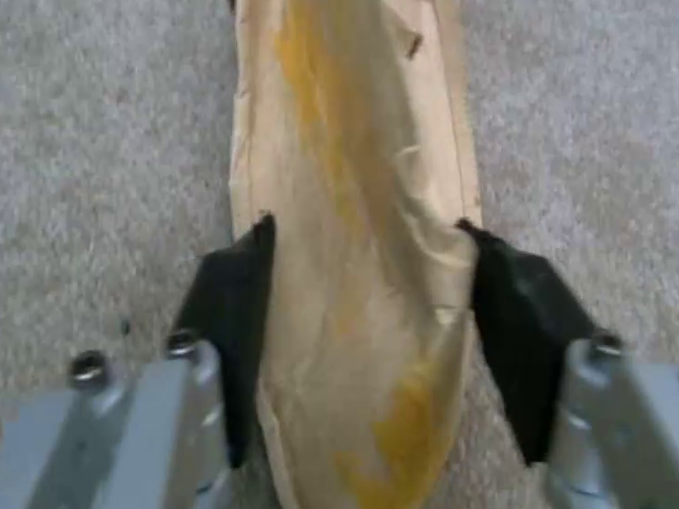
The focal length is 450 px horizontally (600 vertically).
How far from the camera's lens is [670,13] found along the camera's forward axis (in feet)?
1.162

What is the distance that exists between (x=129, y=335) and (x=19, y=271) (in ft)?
0.132

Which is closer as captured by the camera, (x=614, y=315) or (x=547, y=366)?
(x=547, y=366)

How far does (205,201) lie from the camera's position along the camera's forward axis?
0.581 ft

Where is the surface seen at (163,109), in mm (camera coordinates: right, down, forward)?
(-75, -46, 189)

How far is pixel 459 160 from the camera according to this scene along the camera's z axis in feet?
0.517

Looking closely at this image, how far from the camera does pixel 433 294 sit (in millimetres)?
115

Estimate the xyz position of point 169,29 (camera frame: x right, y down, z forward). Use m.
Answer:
(-0.080, -0.079, 0.207)

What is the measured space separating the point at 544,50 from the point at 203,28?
0.681 feet

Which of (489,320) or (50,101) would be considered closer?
(489,320)

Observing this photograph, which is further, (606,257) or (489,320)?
(606,257)

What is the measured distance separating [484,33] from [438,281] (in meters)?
0.202

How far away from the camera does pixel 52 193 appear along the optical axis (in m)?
0.161

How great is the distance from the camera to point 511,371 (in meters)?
0.103

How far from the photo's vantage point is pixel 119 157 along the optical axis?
175mm

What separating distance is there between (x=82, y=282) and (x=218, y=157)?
0.064 m

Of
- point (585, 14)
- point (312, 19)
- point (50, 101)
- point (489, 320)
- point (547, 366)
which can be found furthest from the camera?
point (585, 14)

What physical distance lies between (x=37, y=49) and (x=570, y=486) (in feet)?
0.723

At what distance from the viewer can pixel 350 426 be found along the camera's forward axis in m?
0.120

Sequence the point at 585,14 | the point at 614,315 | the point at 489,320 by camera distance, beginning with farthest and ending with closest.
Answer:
1. the point at 585,14
2. the point at 614,315
3. the point at 489,320

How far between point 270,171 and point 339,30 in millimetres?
41

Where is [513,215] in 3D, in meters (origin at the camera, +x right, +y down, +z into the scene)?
(0.084, -0.014, 0.219)

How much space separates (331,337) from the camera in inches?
5.07
